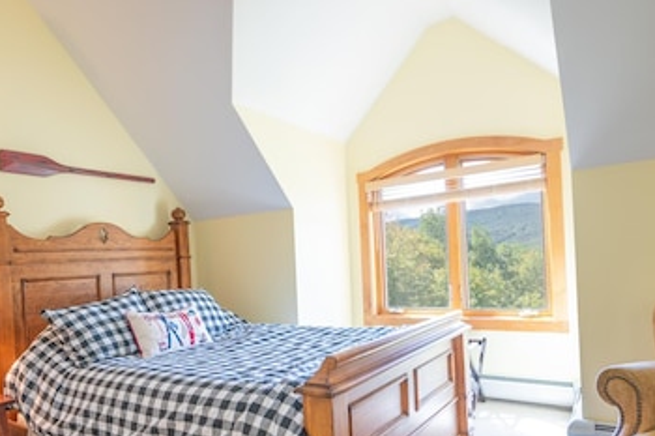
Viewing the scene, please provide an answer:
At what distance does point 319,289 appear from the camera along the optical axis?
13.7ft

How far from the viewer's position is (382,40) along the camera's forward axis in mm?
4103

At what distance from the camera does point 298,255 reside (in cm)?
397

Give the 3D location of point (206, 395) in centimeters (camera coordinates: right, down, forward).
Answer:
(-49, 72, 184)

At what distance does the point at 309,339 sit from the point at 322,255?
1403 millimetres

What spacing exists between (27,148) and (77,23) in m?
0.91

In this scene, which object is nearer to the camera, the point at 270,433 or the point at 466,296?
the point at 270,433

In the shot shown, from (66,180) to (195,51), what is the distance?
50.5 inches

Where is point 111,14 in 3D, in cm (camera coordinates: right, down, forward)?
(-140, -128, 314)

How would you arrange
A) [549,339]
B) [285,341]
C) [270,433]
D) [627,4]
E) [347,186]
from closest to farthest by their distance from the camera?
[270,433], [627,4], [285,341], [549,339], [347,186]

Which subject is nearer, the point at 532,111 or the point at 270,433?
the point at 270,433

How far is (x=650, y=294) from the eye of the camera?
2.85 m

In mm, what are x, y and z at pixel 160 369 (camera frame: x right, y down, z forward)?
(-812, 731, 2185)

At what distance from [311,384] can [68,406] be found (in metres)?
1.42

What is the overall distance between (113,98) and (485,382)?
144 inches

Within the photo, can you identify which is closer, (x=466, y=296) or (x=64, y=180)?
(x=64, y=180)

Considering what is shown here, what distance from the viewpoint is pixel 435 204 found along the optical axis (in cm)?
438

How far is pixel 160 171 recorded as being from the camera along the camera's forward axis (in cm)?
399

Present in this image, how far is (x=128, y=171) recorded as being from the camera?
12.4 ft

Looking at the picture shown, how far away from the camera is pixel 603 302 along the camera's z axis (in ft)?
9.74

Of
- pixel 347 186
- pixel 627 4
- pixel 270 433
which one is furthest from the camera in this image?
pixel 347 186

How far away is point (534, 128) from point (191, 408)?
328 cm

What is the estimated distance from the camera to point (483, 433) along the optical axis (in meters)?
3.23
